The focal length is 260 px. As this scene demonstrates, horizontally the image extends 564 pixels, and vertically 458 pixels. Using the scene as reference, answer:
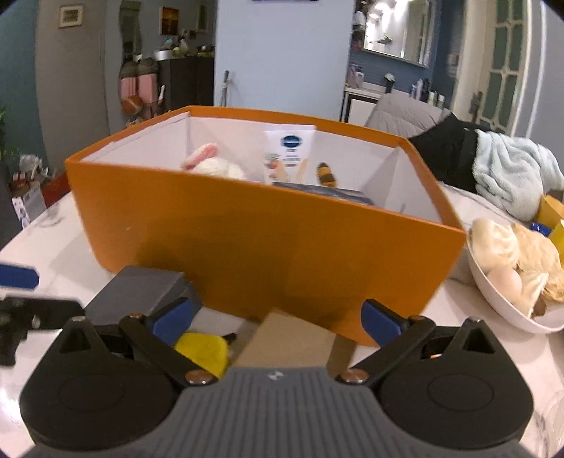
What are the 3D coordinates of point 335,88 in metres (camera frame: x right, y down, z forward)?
(0.366, -0.981, 1.514)

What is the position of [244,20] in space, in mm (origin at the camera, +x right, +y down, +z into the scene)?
(-230, -1439, 1296)

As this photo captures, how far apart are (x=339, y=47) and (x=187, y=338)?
1.79 m

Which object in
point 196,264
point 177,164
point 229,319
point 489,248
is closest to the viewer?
point 196,264

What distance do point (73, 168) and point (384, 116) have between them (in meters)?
0.91

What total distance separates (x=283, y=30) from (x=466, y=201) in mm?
1572

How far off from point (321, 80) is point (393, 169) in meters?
1.53

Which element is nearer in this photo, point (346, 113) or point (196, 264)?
point (196, 264)

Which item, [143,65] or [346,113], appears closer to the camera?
[346,113]

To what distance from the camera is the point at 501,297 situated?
17.5 cm

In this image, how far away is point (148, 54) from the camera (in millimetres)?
2094

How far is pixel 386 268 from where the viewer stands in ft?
0.45

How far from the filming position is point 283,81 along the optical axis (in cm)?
153.6

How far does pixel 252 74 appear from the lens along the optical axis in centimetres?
153.0

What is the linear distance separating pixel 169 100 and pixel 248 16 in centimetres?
144.7

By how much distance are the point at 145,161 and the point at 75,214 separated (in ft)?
0.49

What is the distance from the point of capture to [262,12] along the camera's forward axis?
1.25 metres

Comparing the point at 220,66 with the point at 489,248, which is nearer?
the point at 489,248

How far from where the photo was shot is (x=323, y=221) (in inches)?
5.18

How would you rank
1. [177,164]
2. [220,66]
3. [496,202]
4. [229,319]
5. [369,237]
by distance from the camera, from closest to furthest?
[369,237]
[229,319]
[177,164]
[496,202]
[220,66]

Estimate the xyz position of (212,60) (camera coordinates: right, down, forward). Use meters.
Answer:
(-0.858, -2.290, 2.767)

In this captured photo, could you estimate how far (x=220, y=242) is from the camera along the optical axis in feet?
0.51

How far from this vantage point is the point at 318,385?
0.172 ft
